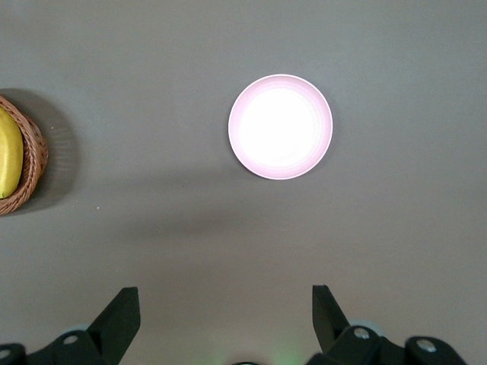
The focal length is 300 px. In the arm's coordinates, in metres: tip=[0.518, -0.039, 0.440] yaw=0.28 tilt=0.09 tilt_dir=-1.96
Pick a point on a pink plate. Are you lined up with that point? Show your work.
Pink plate: pixel (281, 126)
Spot straight below the gripper: (249, 173)
Offset right in the picture ≈ 0.062 m
Offset up in the picture ≈ 0.092 m
Picture right, in the arm's axes = (cos(yaw), sin(yaw)) = (cos(0.28), sin(0.28)) = (0.961, 0.276)
Picture up, in the arm's axes = (-sin(yaw), cos(yaw)) = (-0.276, 0.961)
Move = offset right × picture right + offset up × picture up = 0.062 × (0.961, 0.276) + 0.092 × (-0.276, 0.961) = (0.034, 0.106) m
Target = tip + move = (0.518, -0.039) + (0.034, 0.106) = (0.552, 0.067) m
Length of the move = √(0.034² + 0.106²) = 0.111 m
Lined up (within 0.02 m)? 0.111 ≥ 0.02, so no
